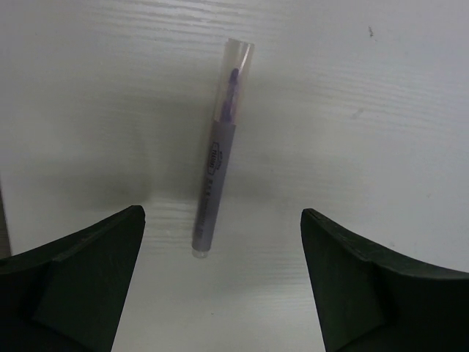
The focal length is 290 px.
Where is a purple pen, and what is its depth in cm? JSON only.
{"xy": [238, 51], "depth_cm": 14.0}
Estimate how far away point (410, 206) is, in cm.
18.8
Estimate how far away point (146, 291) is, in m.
0.184
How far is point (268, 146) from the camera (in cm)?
16.0
